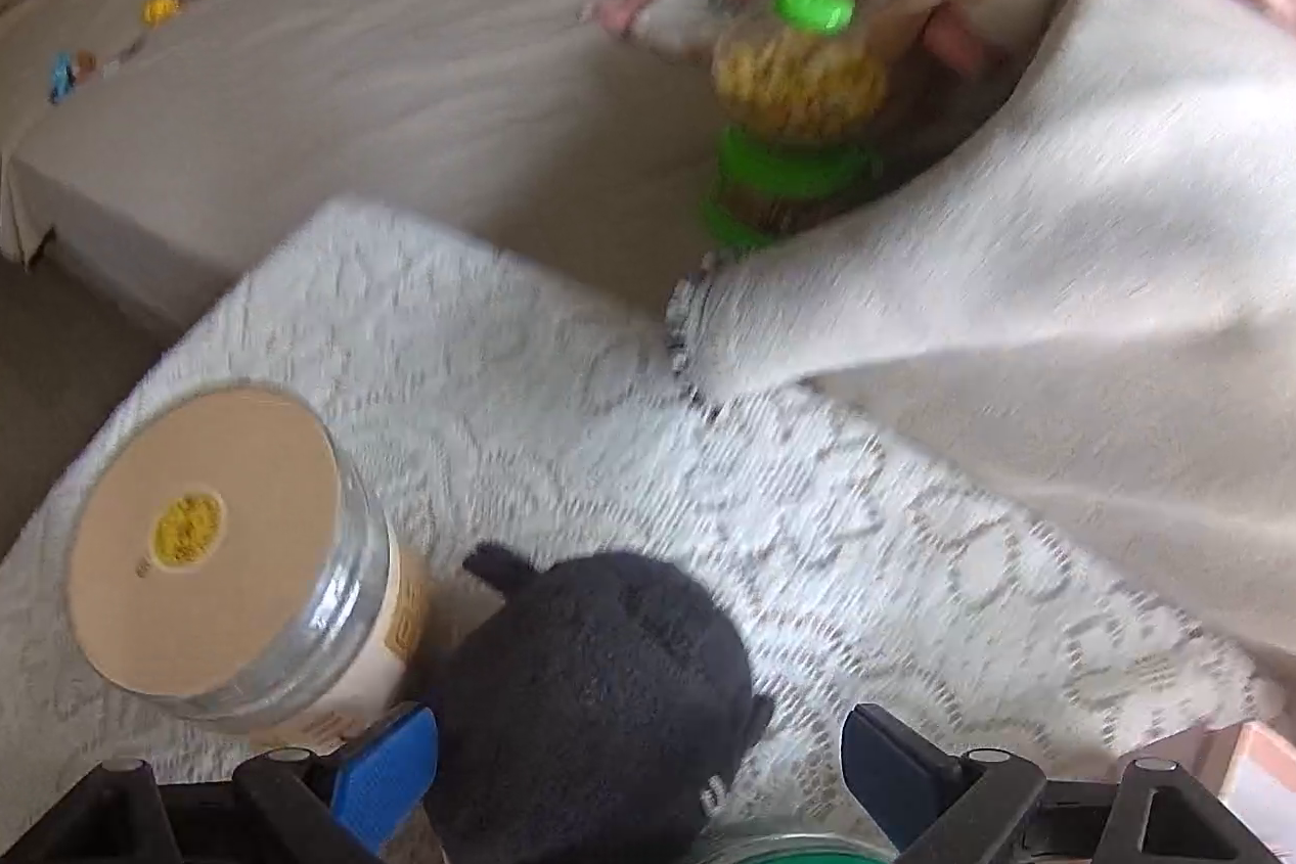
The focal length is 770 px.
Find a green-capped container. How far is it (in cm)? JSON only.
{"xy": [789, 110], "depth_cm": 30.8}
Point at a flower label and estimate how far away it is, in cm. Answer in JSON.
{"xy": [188, 529], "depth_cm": 13.7}
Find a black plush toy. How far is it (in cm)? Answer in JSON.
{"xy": [595, 714], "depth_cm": 15.0}
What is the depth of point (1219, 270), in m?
0.125
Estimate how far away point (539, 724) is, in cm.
15.0
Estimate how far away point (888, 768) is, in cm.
11.2
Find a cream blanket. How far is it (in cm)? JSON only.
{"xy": [1085, 354], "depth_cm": 16.0}
